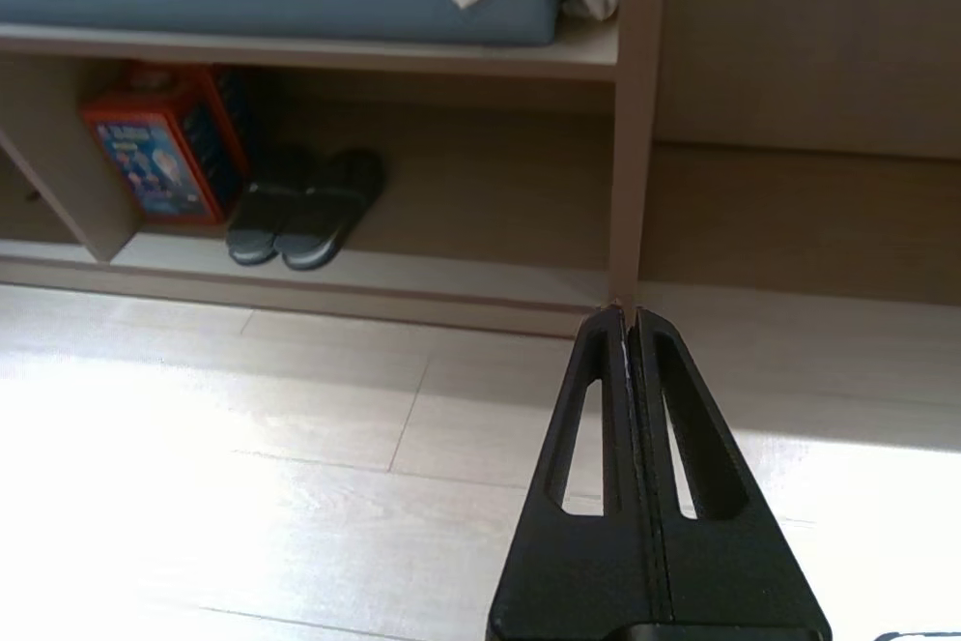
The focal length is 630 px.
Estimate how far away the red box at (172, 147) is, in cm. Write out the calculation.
Actual size ≈ 16.4 cm
Opposite edges: (124, 179), (215, 120)
Apparent size = √((215 - 124)² + (179 - 120)²) = 108 px
Depth = focal length · actual size / apparent size = 630 · 16.4 / 108 = 95.7 cm
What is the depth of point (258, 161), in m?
1.07
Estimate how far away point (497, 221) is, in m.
1.01
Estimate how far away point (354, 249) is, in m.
0.98
